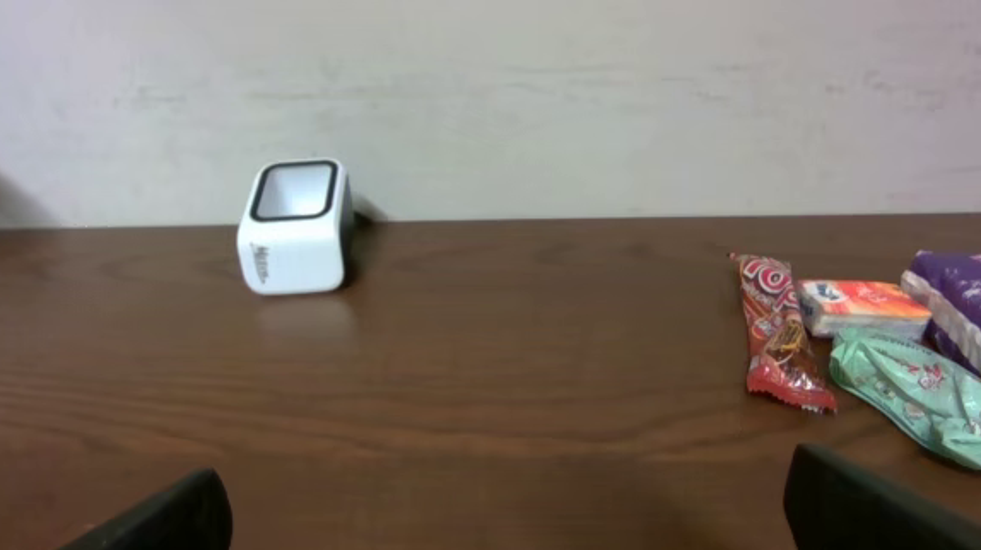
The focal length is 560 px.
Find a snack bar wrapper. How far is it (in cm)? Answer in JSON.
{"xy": [959, 417], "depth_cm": 29.0}
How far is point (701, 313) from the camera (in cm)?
43.8
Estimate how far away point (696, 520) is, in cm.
27.7
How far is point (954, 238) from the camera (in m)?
0.526
